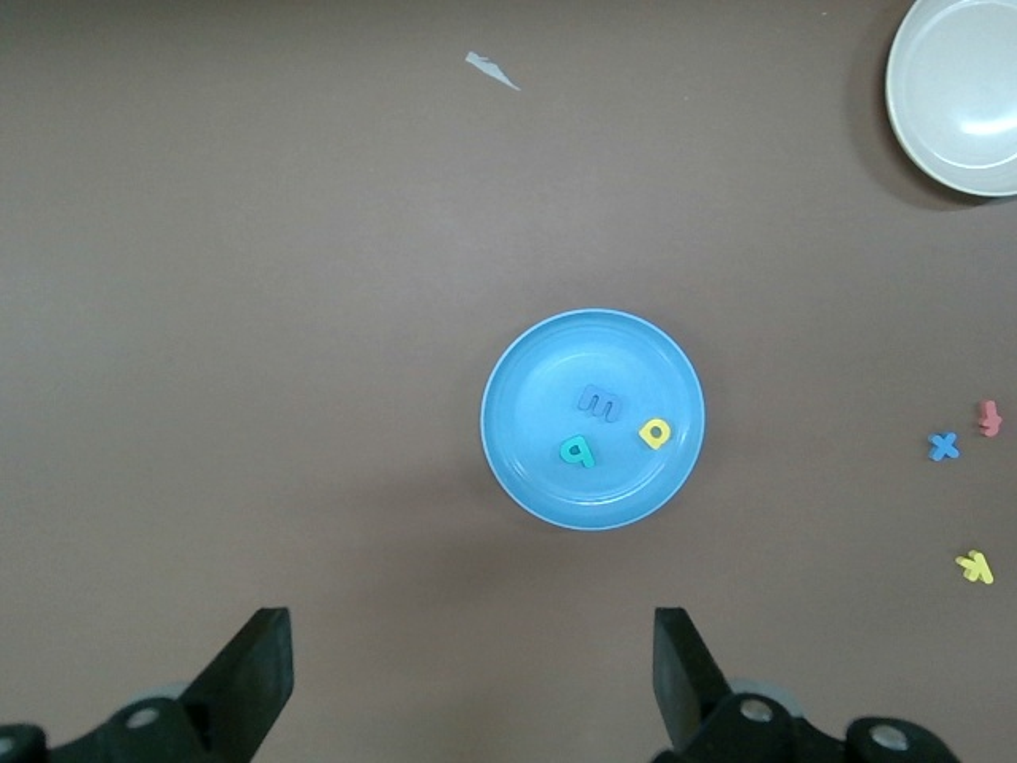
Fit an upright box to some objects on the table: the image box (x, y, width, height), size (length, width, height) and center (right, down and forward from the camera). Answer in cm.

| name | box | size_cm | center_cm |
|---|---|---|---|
| blue plate | [480, 308, 226, 223] | [19.3, 19.1, 2.1] | [7.5, 3.5, 55.4] |

